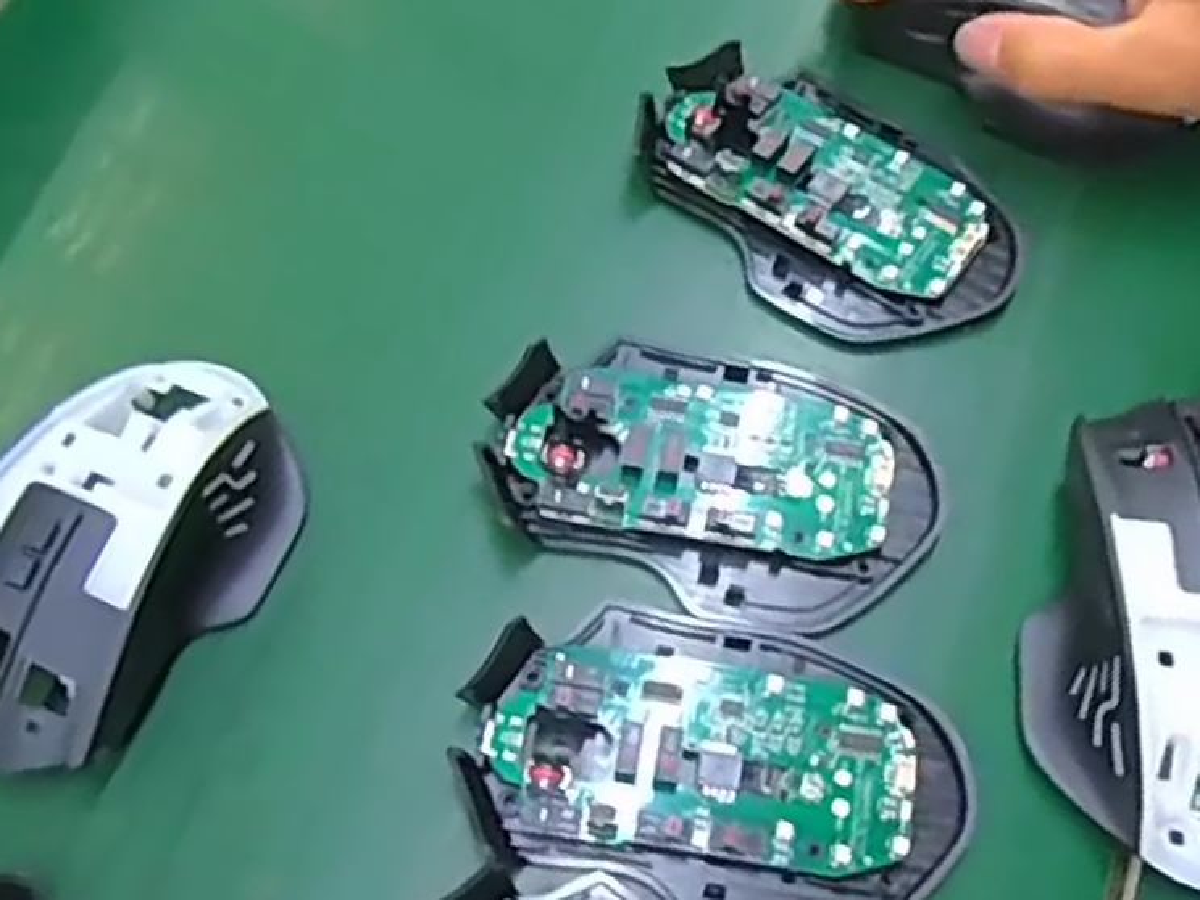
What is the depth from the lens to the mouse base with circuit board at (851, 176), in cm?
34.9
